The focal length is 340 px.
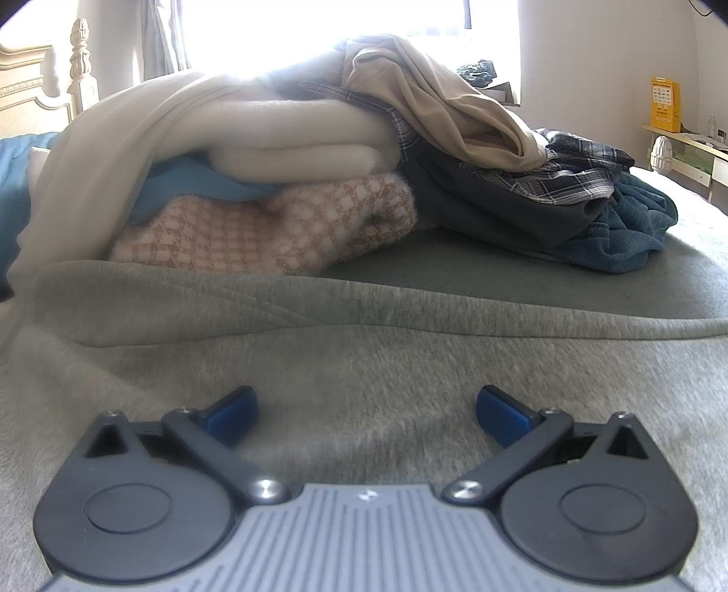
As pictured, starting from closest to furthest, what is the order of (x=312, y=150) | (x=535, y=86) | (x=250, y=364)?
(x=250, y=364), (x=312, y=150), (x=535, y=86)

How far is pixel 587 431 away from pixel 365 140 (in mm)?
224

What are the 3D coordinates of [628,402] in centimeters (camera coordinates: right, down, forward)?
(12.9, 4.2, 12.5)

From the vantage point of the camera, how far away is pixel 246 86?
0.224 metres

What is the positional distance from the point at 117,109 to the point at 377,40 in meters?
0.234

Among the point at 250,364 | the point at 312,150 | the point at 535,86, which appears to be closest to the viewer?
the point at 250,364

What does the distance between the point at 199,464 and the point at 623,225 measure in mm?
337

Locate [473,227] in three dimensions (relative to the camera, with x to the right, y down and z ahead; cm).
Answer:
(8.6, -6.9, 25.3)

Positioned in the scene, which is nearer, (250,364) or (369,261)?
(250,364)

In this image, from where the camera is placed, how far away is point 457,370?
15.5 centimetres

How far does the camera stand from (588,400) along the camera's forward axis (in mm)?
130

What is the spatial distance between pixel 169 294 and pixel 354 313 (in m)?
0.110

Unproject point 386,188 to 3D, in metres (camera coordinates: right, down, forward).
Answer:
(0.016, -0.091, 0.235)

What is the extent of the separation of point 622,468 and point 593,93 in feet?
6.008

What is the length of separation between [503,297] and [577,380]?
0.260 ft

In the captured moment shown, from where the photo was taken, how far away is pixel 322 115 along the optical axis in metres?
0.208

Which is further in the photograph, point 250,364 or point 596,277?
point 596,277

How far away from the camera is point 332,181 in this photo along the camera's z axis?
0.220 m

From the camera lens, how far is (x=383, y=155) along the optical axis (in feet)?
0.774

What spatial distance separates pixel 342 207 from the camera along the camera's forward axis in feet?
0.717

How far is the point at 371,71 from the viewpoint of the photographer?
8.49 inches

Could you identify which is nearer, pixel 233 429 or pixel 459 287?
pixel 233 429

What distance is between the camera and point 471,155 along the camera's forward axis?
0.718 feet
